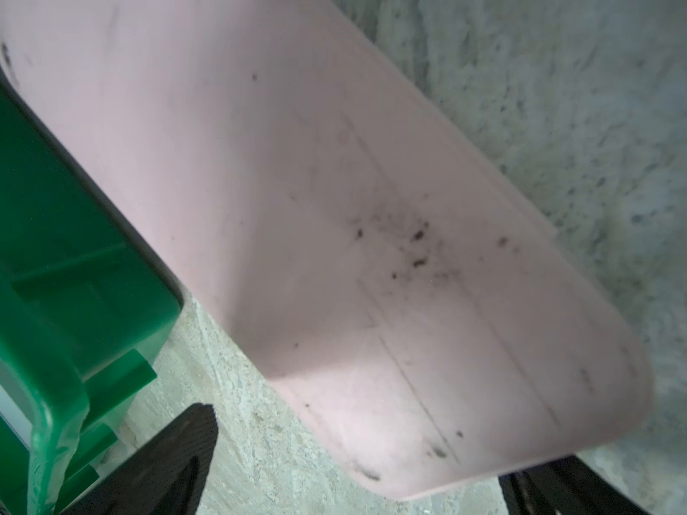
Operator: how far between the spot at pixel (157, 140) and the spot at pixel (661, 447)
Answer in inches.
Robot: ~6.4 inches
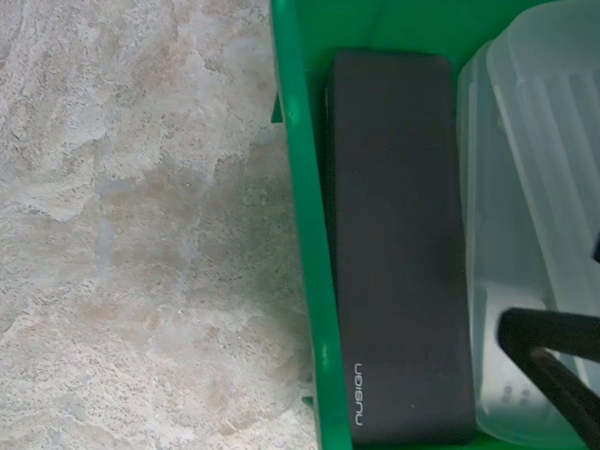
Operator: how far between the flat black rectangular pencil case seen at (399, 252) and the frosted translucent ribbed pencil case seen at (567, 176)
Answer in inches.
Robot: ~3.9 inches
